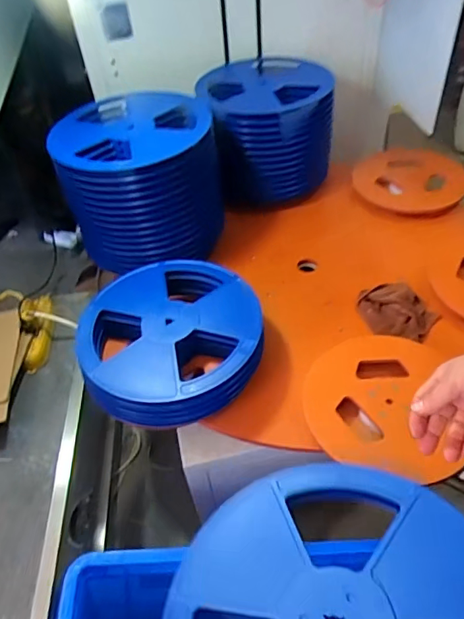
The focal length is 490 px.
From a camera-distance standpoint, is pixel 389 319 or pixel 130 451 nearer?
pixel 389 319

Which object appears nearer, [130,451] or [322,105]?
[322,105]

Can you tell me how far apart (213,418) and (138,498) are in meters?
0.574

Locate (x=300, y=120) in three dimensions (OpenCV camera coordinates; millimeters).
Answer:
(157, -430, 1107)

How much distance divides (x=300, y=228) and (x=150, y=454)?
72.7 cm

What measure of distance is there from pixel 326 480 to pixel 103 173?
2.170 ft

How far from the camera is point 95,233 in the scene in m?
1.011

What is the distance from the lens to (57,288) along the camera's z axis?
1904 mm

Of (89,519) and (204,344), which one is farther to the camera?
(89,519)

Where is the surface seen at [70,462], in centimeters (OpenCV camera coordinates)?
(-27.2, 25.8, 81.9)

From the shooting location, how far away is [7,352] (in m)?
1.001

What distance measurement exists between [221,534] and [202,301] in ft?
1.428

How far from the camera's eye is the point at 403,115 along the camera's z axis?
1.655m

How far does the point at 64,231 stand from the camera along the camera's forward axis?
203.2 cm

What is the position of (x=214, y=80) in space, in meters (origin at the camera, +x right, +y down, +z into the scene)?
(-0.046, -0.599, 1.276)

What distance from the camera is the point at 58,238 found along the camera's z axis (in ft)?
6.560

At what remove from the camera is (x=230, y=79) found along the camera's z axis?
124.8cm

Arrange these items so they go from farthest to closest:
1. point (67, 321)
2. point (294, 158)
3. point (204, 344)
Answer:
point (294, 158) > point (67, 321) > point (204, 344)

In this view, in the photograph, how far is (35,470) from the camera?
2.839ft

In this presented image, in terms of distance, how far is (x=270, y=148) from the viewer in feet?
3.697

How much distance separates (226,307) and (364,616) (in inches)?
20.59

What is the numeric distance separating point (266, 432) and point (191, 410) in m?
0.136

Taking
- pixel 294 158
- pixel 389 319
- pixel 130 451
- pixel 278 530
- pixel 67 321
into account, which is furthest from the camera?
pixel 130 451
